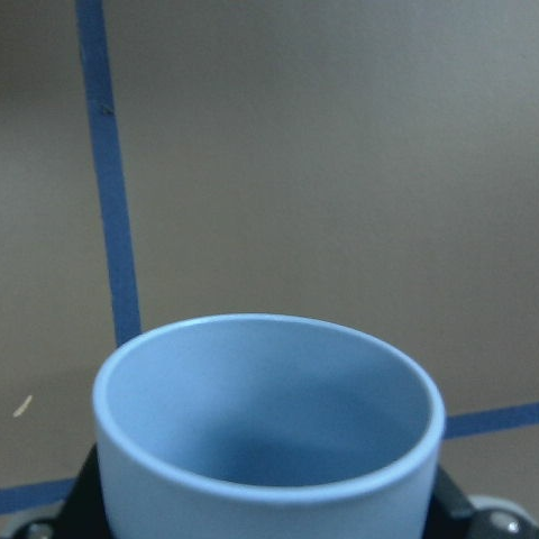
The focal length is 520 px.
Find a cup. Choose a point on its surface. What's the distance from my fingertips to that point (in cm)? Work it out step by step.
Where the fingertips would meet: at (252, 459), depth ~ 16.0 cm
Cup: at (247, 426), depth ~ 15.1 cm
Ahead = object depth - fingertip depth = 15.1 - 16.0 = -0.9 cm
Right of the fingertips ~ -0.2 cm
Down from the fingertips ~ -1.3 cm
Total distance = sqrt(ahead**2 + right**2 + down**2) = sqrt((-0.9)**2 + (-0.2)**2 + (-1.3)**2) = 1.6 cm
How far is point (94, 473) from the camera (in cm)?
12.5
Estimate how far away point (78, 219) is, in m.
0.197
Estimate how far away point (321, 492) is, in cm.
10.2
